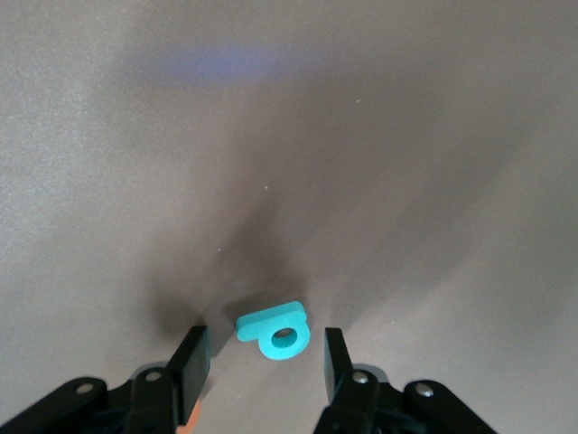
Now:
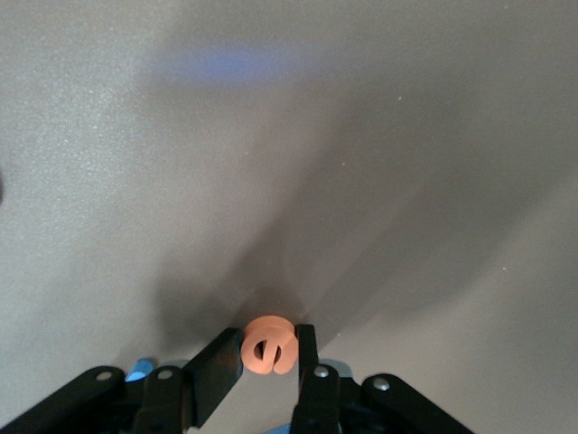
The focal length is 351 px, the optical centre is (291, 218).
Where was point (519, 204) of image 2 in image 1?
[400, 266]
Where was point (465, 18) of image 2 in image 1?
[323, 112]
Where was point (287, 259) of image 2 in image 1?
[180, 336]
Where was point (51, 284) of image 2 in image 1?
out of view
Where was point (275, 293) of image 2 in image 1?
hidden
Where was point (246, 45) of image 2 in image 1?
[109, 153]
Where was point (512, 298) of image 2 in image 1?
[405, 346]
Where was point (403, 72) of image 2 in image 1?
[269, 164]
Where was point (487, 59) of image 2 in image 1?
[349, 145]
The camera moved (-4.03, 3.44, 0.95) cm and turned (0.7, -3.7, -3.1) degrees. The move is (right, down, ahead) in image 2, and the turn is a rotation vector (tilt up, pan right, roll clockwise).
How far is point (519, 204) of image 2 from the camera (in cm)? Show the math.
Same point in image 1: (400, 266)
Lens distortion: small
Corrected for the turn = (400, 266) rotated by (-0.7, 3.7, 3.1) degrees = (423, 278)
Parallax in x = 423 − 519 = -96 px
Pixels from centre = 423 − 291 = 132 px
Depth = (focal length × move right − pixels from centre × move ahead) / parallax = (351 × (-4.03) − 132 × 0.95) / (-96) = (-1414.53 − 125.4) / (-96) = -1539.93 / (-96) = 16.0 cm
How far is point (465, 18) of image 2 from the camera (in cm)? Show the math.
Same point in image 1: (323, 112)
Lens distortion: small
Corrected for the turn = (323, 112) rotated by (-0.7, 3.7, 3.1) degrees = (351, 118)
Parallax in x = 351 − 465 = -114 px
Pixels from centre = 351 − 291 = 60 px
Depth = (focal length × move right − pixels from centre × move ahead) / parallax = (351 × (-4.03) − 60 × 0.95) / (-114) = (-1414.53 − 57) / (-114) = -1471.53 / (-114) = 12.9 cm
